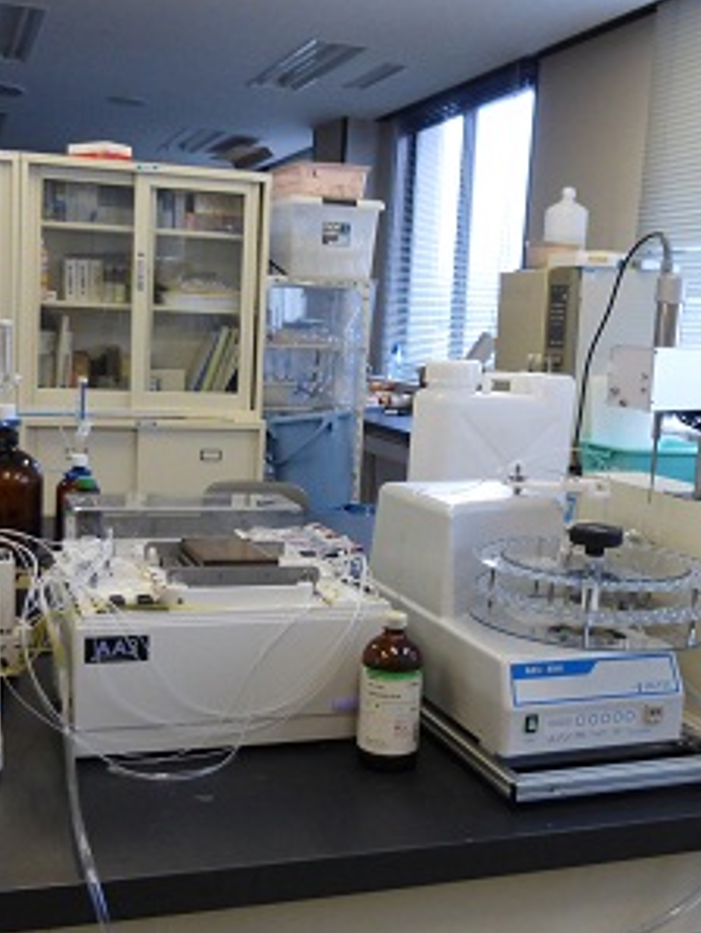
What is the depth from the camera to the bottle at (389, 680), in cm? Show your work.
Edges: (395, 611), (388, 768)
Physical size across the line of sight ≈ 18.0 cm
Apparent size = √((395 − 388)² + (768 − 611)²) = 157 px
Focal length ≈ 1080 px
Distance = focal length × physical size / apparent size = 1080 × 18.0 / 157 = 123.8 cm
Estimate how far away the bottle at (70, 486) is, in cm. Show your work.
Edges: (88, 458), (53, 539)
Physical size across the line of sight ≈ 18.6 cm
Apparent size = √((88 − 53)² + (539 − 458)²) = 88 px
Distance = focal length × physical size / apparent size = 1080 × 18.6 / 88 = 228.3 cm
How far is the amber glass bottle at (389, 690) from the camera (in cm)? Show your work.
Edges: (395, 611), (388, 768)
Physical size across the line of sight ≈ 18.0 cm
Apparent size = √((395 − 388)² + (768 − 611)²) = 157 px
Distance = focal length × physical size / apparent size = 1080 × 18.0 / 157 = 123.8 cm
